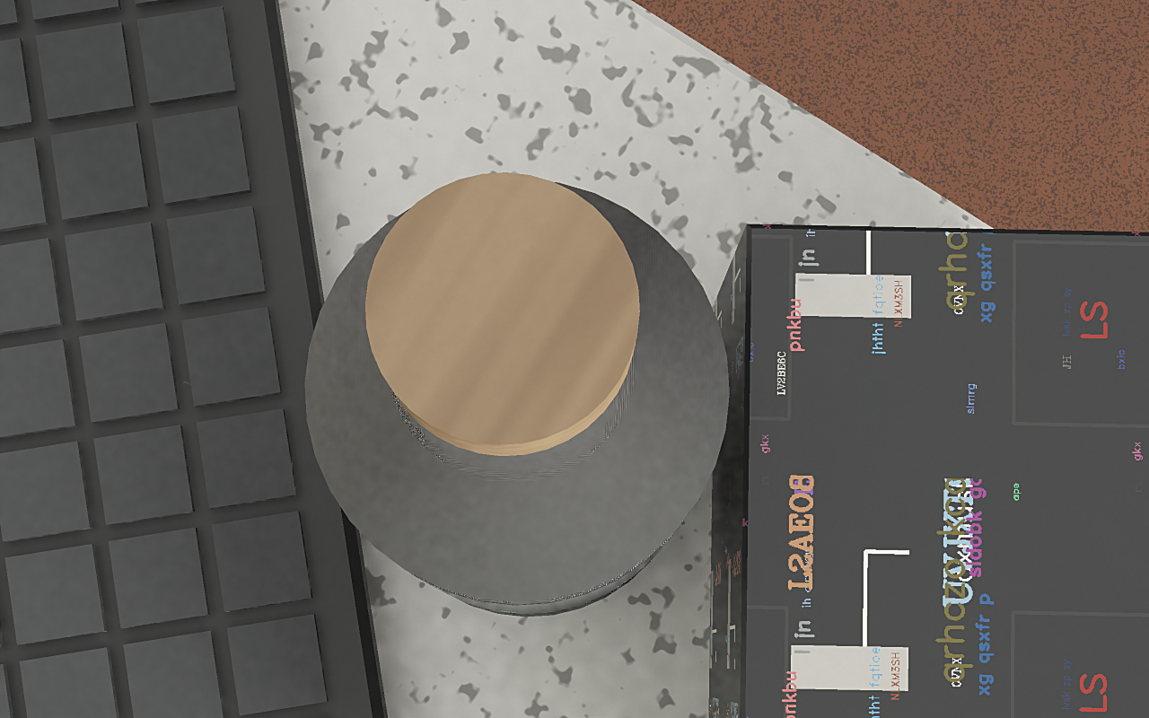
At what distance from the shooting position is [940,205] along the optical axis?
0.550m

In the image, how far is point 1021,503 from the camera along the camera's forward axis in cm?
44.5

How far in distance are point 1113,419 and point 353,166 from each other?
16.9cm

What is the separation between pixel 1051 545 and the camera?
44.5 cm

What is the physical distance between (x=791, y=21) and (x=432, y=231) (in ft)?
3.248

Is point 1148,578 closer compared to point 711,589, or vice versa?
point 1148,578

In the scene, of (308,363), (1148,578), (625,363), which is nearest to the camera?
(625,363)

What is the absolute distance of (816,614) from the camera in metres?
0.443

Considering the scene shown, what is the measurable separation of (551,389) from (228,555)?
0.223m

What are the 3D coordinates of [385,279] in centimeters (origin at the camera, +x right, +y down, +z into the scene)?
(-2.1, -0.9, 31.6)

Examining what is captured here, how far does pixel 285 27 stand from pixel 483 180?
245 millimetres

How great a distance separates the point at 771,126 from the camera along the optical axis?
552 mm

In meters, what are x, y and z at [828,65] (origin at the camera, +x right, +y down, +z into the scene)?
(0.113, -0.131, 1.288)

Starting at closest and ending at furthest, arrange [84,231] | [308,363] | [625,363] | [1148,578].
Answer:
[625,363]
[308,363]
[1148,578]
[84,231]

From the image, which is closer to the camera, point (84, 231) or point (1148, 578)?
point (1148, 578)

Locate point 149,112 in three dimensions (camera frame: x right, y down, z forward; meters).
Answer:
(-0.079, -0.046, 0.538)

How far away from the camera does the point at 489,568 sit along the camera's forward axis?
394 mm

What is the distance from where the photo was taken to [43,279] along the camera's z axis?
0.531 metres

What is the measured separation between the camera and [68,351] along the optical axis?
533mm

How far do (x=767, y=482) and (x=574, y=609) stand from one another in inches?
4.08

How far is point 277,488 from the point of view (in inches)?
20.76

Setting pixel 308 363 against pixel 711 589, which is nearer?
pixel 308 363

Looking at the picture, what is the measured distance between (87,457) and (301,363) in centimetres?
4.3
